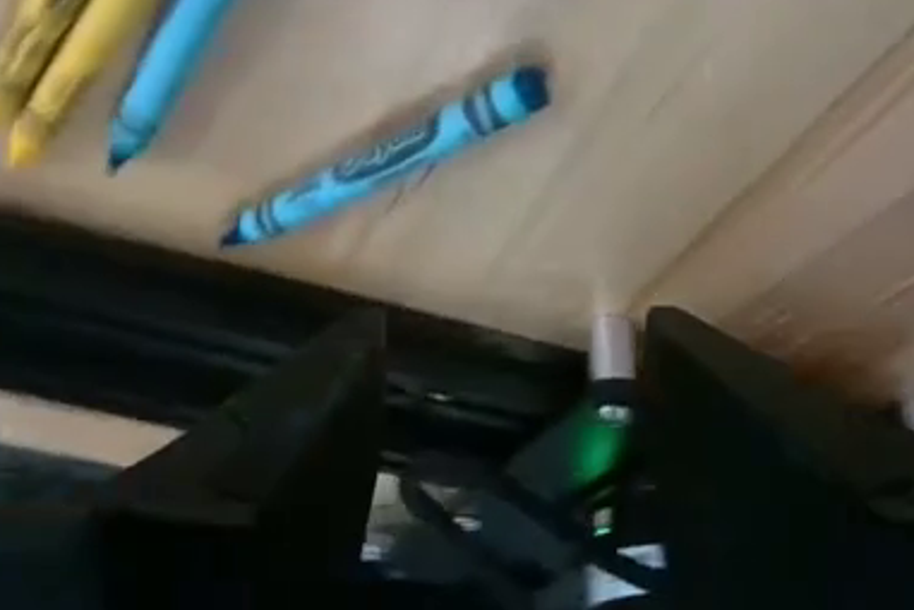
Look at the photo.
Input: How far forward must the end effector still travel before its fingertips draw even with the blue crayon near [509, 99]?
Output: About 4.0 cm
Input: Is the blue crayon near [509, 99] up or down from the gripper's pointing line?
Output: Up
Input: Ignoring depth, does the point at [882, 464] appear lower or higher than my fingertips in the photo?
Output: Lower
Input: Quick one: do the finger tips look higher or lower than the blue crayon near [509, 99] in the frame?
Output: Lower
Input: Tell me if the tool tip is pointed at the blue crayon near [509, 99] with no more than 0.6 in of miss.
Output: No
